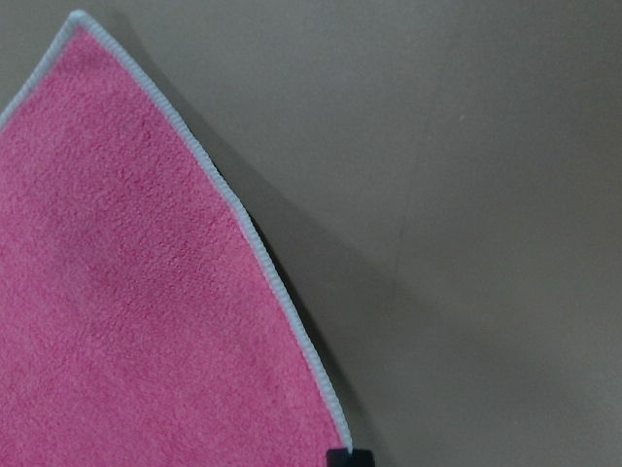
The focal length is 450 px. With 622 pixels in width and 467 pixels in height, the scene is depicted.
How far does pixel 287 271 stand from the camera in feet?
0.677

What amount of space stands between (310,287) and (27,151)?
161 millimetres

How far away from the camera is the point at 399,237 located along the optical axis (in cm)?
19.3

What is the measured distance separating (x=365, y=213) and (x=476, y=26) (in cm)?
8.6

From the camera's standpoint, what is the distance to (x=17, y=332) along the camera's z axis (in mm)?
239

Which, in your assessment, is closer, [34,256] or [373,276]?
[373,276]

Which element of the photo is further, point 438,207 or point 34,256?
point 34,256

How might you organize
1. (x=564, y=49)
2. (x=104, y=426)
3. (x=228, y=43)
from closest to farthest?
(x=564, y=49) < (x=228, y=43) < (x=104, y=426)

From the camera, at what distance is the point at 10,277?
0.778 ft

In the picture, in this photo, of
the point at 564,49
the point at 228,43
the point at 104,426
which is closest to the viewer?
the point at 564,49

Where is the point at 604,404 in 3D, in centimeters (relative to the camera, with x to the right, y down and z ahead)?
(12.0, 7.0, 18.2)

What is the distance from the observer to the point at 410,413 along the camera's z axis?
0.660ft

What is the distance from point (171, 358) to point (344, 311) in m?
0.088

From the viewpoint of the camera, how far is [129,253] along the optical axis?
219 millimetres

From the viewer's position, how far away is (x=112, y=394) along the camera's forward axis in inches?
8.92

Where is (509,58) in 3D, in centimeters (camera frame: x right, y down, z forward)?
(7.8, -6.8, 17.5)

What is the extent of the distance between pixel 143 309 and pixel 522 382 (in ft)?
0.576

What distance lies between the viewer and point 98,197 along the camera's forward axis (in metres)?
0.220

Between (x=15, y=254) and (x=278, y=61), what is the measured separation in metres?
0.170

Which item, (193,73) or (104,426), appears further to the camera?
(104,426)

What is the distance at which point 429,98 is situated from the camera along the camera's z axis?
18.4 cm

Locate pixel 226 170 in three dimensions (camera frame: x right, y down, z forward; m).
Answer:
(-0.039, -0.028, 0.207)

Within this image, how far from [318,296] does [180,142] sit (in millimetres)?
96
